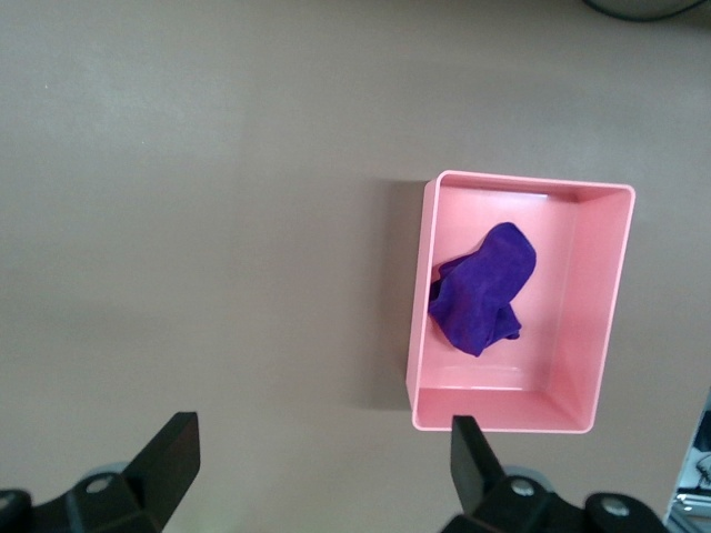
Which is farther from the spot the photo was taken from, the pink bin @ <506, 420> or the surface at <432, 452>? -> It would be the surface at <432, 452>.
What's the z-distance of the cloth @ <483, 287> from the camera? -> It's about 574 millimeters away.
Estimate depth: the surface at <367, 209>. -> Maybe 584 millimeters.
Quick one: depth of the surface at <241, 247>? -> I'd say 579 millimeters.
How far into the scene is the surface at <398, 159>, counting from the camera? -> Estimated at 575 millimeters.
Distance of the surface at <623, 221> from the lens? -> Estimated at 521 millimeters.
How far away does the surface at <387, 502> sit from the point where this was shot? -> 671 millimeters from the camera.
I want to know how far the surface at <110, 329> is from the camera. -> It's about 589 millimeters away.
